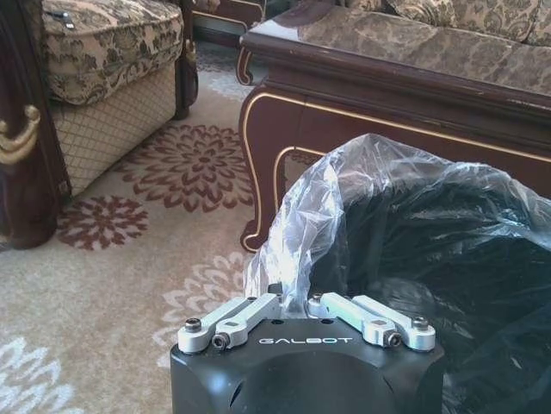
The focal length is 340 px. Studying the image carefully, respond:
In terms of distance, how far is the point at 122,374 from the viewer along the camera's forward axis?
58.6 centimetres

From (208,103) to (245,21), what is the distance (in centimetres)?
48.9

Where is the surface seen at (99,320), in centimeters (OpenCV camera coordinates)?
(-34.6, 21.2, 65.8)

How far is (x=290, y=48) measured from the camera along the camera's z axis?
551mm

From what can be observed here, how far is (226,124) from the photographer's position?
1.46m

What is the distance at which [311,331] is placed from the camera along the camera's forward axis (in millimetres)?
139

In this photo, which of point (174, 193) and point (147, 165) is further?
point (147, 165)

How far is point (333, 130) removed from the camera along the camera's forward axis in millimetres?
645

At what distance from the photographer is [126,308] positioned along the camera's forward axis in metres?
0.69

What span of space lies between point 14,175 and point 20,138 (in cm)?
7.4

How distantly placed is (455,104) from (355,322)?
554 mm

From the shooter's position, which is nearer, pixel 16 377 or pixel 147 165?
pixel 16 377

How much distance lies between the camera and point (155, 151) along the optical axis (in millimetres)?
1186

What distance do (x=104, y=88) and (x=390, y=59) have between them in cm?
63.6

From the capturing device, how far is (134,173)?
3.489ft

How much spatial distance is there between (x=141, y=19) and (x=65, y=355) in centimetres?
78.7

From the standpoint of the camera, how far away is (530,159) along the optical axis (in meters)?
0.60

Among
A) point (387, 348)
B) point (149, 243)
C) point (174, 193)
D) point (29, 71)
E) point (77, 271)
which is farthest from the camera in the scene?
point (174, 193)

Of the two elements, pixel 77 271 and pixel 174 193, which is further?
pixel 174 193

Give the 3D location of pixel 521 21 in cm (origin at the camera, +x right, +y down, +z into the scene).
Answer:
(136.8, -106.0, 187.5)

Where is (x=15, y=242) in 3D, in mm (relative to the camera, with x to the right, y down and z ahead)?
(-566, 67, 730)

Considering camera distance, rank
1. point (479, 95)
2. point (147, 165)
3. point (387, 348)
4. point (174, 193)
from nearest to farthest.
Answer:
point (387, 348) → point (479, 95) → point (174, 193) → point (147, 165)

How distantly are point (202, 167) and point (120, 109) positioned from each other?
0.31 m
